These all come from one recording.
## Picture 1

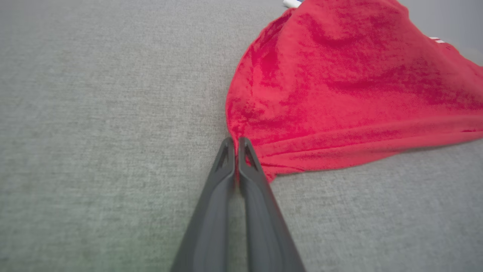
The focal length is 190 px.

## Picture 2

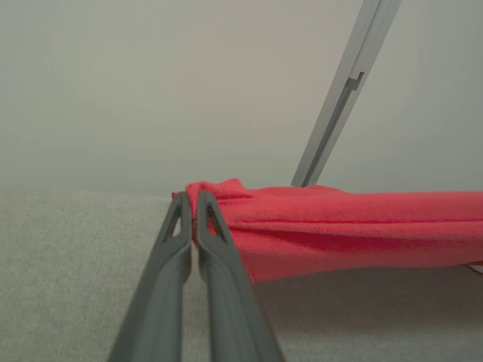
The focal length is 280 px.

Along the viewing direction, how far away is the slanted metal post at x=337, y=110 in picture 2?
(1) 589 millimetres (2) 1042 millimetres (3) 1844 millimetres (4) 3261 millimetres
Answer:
1
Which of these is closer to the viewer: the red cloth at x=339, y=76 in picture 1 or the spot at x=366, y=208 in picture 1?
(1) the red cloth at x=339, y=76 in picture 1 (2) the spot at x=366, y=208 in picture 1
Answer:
2
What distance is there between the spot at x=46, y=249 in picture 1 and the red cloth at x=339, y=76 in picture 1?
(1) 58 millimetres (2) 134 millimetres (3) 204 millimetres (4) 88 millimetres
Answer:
3
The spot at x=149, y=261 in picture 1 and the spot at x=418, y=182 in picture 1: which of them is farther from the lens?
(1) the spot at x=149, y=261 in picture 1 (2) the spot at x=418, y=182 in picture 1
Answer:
2
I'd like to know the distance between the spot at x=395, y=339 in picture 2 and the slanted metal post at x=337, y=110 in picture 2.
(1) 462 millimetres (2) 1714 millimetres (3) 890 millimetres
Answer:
1
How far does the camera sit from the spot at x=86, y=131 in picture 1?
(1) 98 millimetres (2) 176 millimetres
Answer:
1
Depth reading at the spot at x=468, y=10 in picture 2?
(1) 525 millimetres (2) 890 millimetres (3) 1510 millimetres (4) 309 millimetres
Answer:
1
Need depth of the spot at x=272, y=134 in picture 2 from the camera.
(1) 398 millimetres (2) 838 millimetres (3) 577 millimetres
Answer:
3
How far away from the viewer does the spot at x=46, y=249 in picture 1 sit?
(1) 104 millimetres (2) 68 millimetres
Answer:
2
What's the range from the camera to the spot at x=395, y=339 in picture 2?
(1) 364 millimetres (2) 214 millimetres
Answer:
2
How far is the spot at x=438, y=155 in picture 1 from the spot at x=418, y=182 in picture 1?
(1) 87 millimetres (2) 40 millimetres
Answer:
2
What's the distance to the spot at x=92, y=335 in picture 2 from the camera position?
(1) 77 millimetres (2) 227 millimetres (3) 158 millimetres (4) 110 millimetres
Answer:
3
